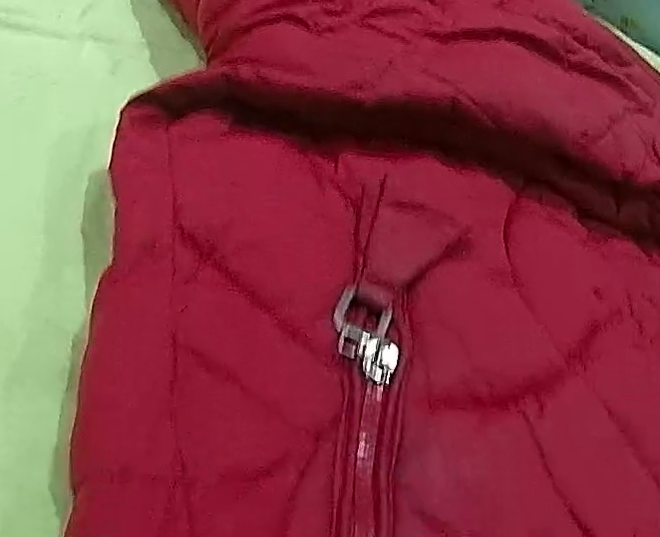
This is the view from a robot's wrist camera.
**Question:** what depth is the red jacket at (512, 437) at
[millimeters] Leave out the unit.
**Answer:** 177

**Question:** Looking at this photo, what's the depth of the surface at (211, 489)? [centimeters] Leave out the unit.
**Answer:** 12.8

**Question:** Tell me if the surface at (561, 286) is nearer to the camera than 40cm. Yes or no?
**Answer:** Yes

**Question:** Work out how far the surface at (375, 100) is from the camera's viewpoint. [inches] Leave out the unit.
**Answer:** 9.6

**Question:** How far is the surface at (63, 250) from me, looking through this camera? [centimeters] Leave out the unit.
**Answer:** 19.9

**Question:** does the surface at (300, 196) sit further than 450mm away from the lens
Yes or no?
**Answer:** No

